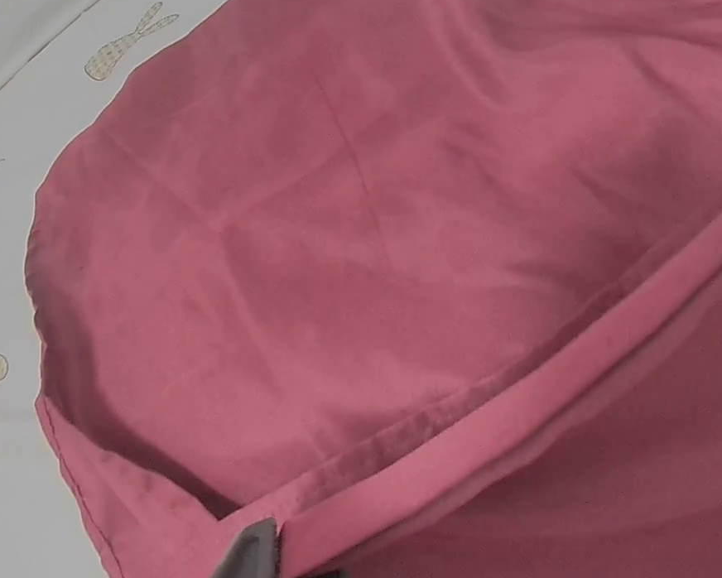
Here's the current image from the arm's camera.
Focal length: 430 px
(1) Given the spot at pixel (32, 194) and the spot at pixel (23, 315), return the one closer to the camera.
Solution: spot at pixel (23, 315)
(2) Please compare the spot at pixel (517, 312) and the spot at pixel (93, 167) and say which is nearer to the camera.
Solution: spot at pixel (517, 312)
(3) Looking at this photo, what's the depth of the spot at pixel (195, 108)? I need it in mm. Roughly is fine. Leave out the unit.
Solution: 183
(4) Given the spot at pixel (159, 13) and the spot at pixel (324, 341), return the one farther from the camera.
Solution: spot at pixel (159, 13)
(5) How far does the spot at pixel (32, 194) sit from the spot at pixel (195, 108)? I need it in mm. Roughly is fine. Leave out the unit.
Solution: 145
